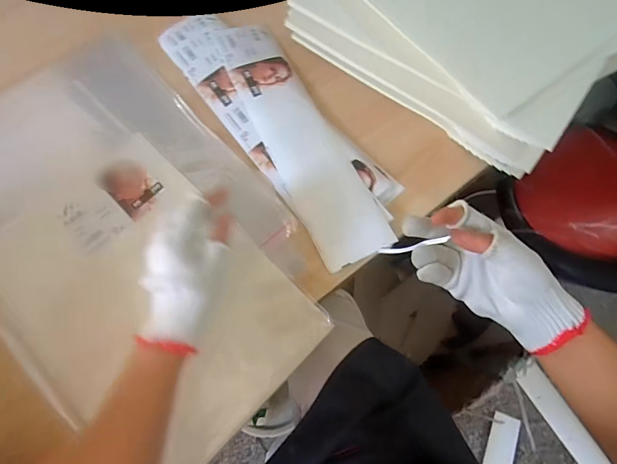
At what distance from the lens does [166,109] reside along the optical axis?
0.534 meters

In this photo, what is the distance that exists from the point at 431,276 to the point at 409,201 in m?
0.179

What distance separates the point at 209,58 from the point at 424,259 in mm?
416

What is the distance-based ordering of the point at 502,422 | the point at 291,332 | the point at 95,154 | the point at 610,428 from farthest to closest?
1. the point at 502,422
2. the point at 95,154
3. the point at 291,332
4. the point at 610,428

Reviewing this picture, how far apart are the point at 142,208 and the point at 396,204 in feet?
1.082

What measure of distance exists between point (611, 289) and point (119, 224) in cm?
83.4

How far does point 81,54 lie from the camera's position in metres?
0.553

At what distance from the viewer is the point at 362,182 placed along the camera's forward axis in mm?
493

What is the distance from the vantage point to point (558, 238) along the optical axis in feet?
2.692

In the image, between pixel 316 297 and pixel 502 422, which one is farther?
pixel 502 422

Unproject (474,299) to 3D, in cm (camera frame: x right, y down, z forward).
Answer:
(15.9, 6.5, 36.9)

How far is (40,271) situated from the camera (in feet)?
1.495

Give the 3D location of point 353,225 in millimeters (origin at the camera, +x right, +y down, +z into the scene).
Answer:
(56, -8, 479)

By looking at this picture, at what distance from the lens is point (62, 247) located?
18.46 inches

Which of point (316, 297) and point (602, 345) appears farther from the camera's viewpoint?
point (316, 297)

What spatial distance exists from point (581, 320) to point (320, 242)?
27.3cm

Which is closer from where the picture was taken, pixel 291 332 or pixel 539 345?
pixel 539 345

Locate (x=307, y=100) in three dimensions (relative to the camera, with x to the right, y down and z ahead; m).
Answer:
(-0.001, -0.181, 0.529)

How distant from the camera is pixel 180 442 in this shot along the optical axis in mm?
422

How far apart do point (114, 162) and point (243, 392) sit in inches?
13.35

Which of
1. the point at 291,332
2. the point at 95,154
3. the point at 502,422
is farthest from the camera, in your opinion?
the point at 502,422

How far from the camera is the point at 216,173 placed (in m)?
0.509

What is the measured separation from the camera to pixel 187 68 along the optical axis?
1.796 ft
